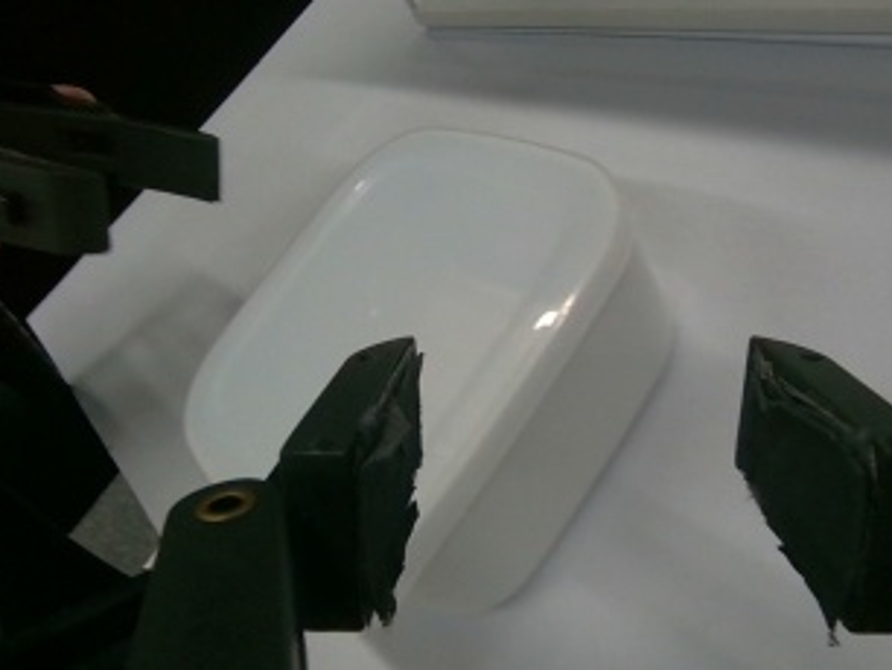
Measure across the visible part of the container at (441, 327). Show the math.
True span ≈ 12.1 cm
Edge pixels: (292, 247), (608, 462)
Span in pixels = sqrt((608 - 292)^2 + (462 - 247)^2) = 382 px
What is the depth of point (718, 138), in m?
0.233
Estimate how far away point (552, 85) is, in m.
0.294
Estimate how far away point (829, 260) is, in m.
0.190
